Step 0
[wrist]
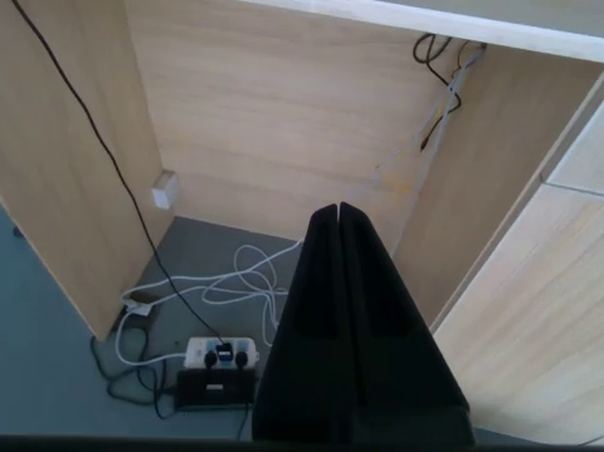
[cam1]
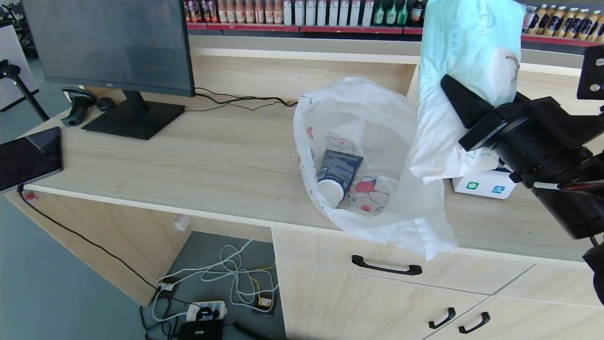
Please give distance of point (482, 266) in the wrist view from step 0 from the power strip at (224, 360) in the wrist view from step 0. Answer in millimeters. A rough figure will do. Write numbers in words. Seven hundred twenty-five millimetres
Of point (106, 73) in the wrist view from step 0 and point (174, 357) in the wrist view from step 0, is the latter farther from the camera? Yep
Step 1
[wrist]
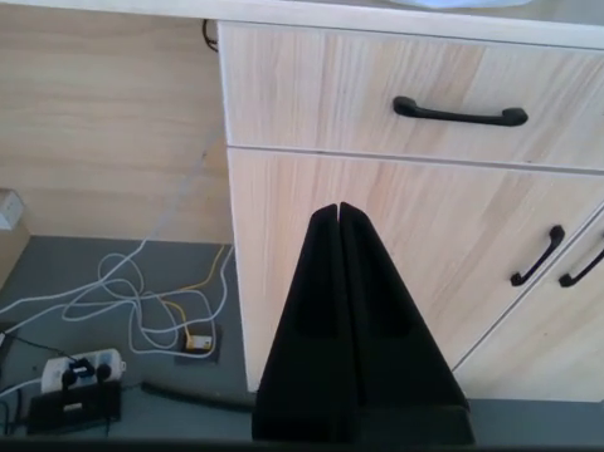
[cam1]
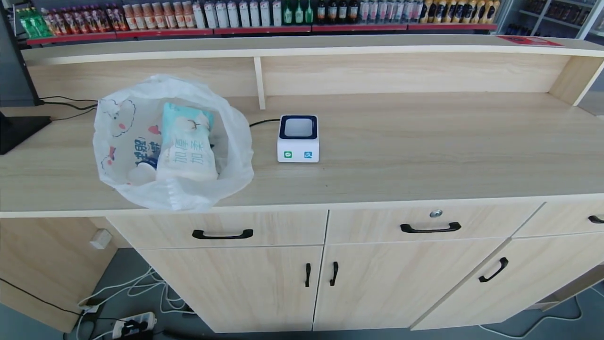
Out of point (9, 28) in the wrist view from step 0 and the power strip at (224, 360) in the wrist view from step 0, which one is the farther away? The power strip at (224, 360) in the wrist view from step 0
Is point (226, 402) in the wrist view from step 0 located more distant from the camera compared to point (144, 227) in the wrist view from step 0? Nope
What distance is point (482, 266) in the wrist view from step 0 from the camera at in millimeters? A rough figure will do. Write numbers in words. Five hundred fifty-four millimetres
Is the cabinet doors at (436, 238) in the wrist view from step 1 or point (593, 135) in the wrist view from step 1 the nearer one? Point (593, 135) in the wrist view from step 1
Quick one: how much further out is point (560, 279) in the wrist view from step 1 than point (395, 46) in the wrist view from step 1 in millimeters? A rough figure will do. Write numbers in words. Two hundred fifty-five millimetres
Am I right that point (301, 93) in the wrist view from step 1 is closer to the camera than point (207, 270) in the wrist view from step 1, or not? Yep
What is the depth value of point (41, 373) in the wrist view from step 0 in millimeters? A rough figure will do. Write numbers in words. One thousand forty-four millimetres
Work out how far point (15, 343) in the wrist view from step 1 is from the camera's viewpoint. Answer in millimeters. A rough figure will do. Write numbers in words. One thousand ninety-three millimetres
